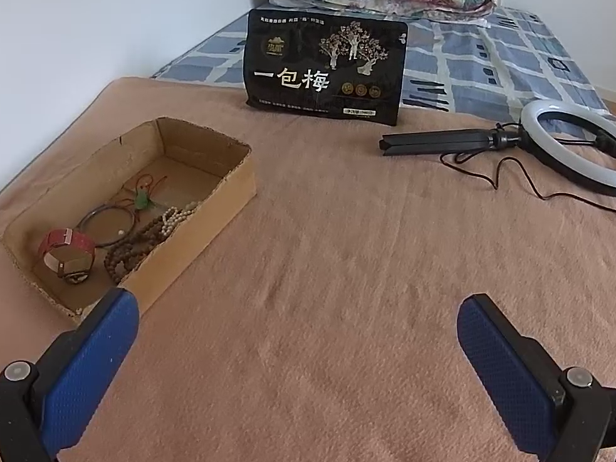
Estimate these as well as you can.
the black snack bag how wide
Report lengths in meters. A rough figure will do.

0.15 m

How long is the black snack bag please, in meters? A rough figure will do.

0.23 m

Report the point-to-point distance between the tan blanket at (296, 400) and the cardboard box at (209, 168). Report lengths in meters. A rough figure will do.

0.30 m

